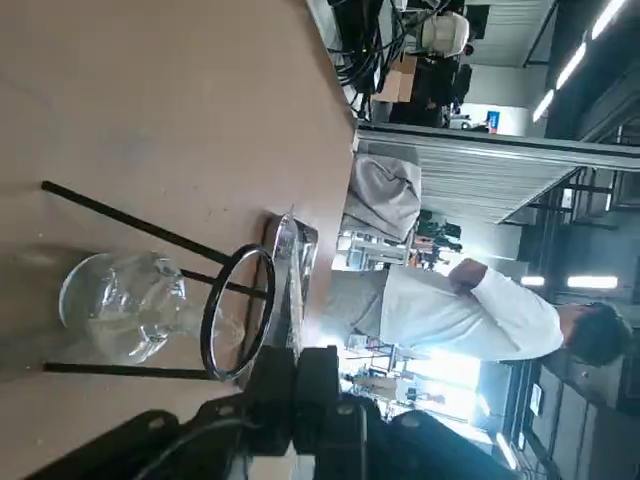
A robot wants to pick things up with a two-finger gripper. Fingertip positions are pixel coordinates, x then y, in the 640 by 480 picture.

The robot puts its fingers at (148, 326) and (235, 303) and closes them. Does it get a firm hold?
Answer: Yes

